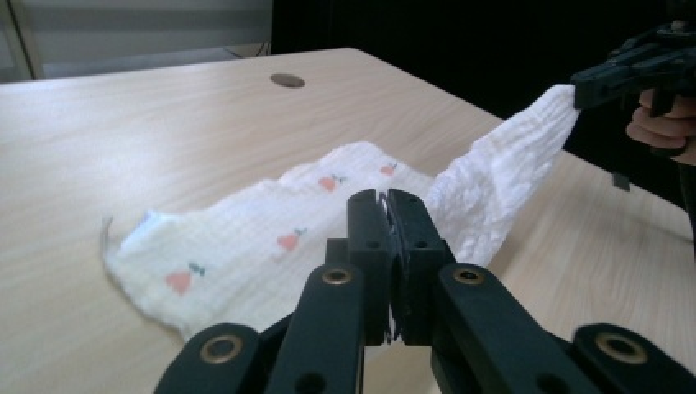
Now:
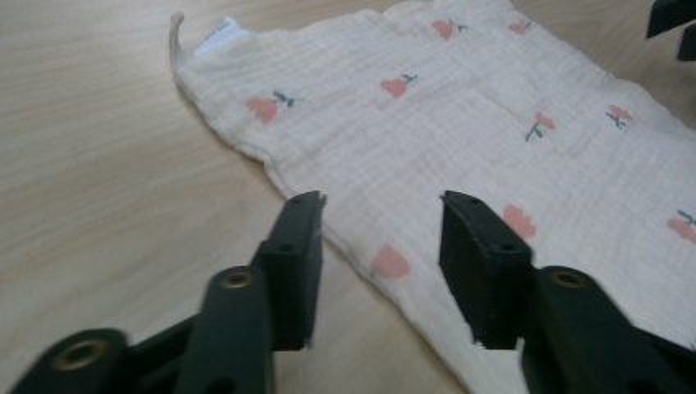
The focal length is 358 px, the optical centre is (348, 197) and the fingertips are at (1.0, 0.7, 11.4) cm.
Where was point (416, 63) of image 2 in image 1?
[306, 217]
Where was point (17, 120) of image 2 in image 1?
out of view
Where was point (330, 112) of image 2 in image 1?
[235, 273]
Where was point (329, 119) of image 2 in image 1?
[234, 280]
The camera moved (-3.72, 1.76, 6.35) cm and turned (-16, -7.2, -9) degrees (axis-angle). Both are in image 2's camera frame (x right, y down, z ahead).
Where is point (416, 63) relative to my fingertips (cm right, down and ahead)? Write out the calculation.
Match in image 1: (306, 217)
Lens distortion: small
Corrected for the turn = (306, 217) rotated by (16, 7.2, 9) degrees = (356, 113)
Shift in x = 356 - 416 = -60 px
Pixels from centre = 356 - 348 = 8 px
Depth = (focal length · move right - pixels from centre · move ahead) / shift = (358 · (-3.72) - 8 · 6.35) / (-60) = (-1331.76 - 50.8) / (-60) = -1382.56 / (-60) = 23.0 cm
Right of the camera = (x - centre x) · depth / focal length = (416 - 348) · 23.0 / 358 = 4.4 cm
Down from the camera = (y - centre y) · depth / focal length = (63 - 197) · 23.0 / 358 = -8.6 cm
Offset = (right, down, depth) - fingertips = (4.4, -8.6, 23.0) - (1.0, 0.7, 11.4) = (3.4, -9.3, 11.6) cm
If I closed now, would that point be between the fingertips? no
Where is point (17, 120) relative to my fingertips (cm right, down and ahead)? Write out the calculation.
Match in image 1: out of view, so can't triangulate
Depth by eye ≈ 14.4 cm
Right of the camera ≈ -13.5 cm
Down from the camera ≈ -3.1 cm
Offset = (right, down, depth) - fingertips = (-13.5, -3.1, 14.4) - (1.0, 0.7, 11.4) = (-14.5, -3.8, 3.0) cm
If I closed now, would that point be between the fingertips? no
